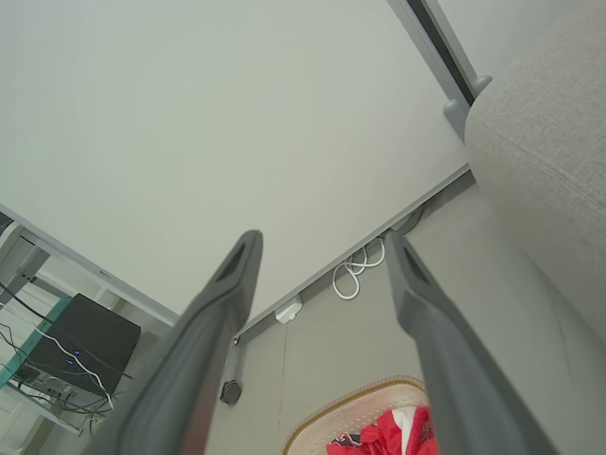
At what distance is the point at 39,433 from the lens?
6.975 ft

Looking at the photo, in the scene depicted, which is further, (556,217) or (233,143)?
(233,143)

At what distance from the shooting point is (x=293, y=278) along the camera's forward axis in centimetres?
92.2

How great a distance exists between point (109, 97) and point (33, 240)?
479 mm

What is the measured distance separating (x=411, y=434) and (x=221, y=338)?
1.476 ft

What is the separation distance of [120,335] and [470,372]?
2485 millimetres

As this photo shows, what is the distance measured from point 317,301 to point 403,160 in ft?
1.615

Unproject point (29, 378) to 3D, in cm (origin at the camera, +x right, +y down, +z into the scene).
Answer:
(-135.8, 75.1, 155.4)

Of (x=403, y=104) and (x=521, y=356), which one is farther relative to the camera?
(x=403, y=104)

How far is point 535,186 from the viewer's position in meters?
0.272

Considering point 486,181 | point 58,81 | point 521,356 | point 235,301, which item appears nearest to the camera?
point 235,301

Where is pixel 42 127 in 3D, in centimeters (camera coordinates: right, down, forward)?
(-55.8, -21.3, 67.5)

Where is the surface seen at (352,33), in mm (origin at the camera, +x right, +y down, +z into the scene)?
(96, -379, 587)

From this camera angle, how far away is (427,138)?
0.700m

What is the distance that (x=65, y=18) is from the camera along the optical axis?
22.32 inches

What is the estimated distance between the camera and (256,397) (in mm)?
876

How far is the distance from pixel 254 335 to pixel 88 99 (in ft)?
2.705

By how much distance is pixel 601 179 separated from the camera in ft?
0.669

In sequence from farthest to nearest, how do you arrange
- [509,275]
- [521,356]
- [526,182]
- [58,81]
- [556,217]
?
[58,81], [509,275], [521,356], [526,182], [556,217]

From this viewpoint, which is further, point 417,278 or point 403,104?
point 403,104

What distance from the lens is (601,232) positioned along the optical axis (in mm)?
202

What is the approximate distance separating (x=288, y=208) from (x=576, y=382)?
2.109ft

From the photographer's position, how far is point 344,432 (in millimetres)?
503
